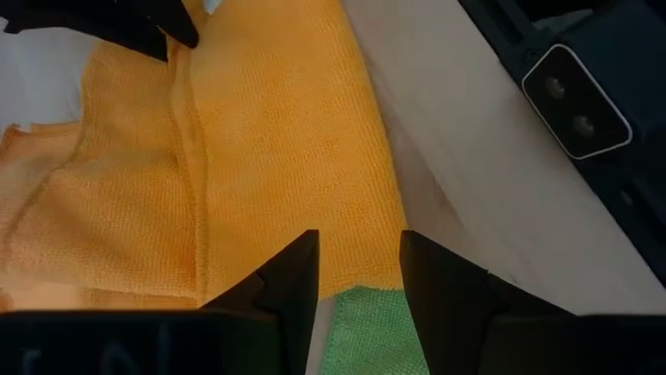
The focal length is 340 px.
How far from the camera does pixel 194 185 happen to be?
0.628 feet

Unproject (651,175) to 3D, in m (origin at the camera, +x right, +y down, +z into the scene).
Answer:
(0.137, -0.007, 0.145)

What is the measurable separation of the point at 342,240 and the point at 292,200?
0.114 ft

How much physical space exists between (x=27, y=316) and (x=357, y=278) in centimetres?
13.8

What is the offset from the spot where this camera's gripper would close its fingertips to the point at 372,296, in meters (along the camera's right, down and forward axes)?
(0.008, 0.035, 0.062)

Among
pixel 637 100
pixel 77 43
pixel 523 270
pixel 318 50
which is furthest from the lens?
pixel 77 43

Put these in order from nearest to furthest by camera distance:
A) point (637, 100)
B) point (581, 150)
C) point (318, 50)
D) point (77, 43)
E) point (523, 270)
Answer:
1. point (637, 100)
2. point (581, 150)
3. point (523, 270)
4. point (318, 50)
5. point (77, 43)

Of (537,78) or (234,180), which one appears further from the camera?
(234,180)

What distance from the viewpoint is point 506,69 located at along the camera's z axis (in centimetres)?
16.8

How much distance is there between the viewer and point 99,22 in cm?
18.5

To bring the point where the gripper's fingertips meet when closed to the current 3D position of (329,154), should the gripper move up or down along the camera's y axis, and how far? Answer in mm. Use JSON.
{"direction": "up", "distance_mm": 38}

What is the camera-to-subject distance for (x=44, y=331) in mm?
33

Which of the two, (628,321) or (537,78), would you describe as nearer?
(628,321)

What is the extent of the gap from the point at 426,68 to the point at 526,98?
0.05m

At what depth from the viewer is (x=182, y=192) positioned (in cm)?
19.4

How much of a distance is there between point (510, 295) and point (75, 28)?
24.0 centimetres

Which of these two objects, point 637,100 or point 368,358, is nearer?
point 637,100

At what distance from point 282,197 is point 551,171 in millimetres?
134

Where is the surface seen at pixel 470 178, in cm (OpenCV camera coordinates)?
(6.8, -0.6, 17.0)

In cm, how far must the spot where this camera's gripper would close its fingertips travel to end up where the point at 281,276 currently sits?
4.4

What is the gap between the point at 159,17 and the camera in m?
0.18

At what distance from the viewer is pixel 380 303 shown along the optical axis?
6.69 inches

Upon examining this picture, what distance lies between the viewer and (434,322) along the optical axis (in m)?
0.08

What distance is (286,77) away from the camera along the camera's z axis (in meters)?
0.19

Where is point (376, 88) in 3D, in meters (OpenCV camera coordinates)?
(0.022, -0.057, 0.187)

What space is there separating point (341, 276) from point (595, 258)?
0.384ft

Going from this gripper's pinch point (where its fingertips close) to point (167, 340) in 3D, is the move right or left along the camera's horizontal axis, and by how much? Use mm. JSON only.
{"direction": "left", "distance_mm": 27}
